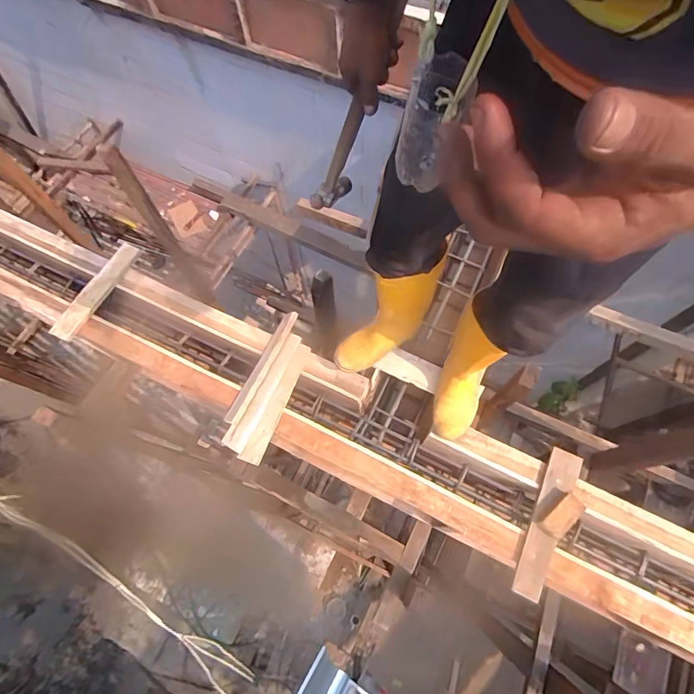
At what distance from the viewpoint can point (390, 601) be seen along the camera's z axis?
127.8 cm

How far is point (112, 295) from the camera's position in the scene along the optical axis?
4.522 ft

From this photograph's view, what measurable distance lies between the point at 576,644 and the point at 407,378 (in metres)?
1.982

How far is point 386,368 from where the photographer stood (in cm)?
114.8

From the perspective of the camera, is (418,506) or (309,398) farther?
(309,398)

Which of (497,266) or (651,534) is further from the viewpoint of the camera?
(497,266)

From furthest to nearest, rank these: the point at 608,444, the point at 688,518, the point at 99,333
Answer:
the point at 688,518 > the point at 608,444 > the point at 99,333

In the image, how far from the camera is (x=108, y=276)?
1.288 metres

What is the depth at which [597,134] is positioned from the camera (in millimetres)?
140

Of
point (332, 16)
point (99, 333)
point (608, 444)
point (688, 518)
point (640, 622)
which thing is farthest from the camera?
point (688, 518)

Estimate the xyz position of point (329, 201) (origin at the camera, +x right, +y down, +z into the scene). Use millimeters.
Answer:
(-31, -252, 745)

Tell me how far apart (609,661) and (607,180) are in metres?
2.618

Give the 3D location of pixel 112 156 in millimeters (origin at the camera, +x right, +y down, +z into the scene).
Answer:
(-569, -463, 1046)

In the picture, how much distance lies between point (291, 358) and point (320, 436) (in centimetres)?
22.4

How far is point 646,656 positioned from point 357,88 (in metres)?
2.657

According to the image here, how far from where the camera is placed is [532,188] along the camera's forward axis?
177 mm

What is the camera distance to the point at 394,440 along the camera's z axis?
1.153 m

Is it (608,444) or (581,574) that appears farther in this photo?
(608,444)

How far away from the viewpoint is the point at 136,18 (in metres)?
2.215

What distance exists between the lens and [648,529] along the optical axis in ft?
3.268

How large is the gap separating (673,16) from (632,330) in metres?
1.555

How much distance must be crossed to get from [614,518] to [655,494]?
1.562m

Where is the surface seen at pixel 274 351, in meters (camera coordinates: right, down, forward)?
(-0.194, 0.011, 1.153)
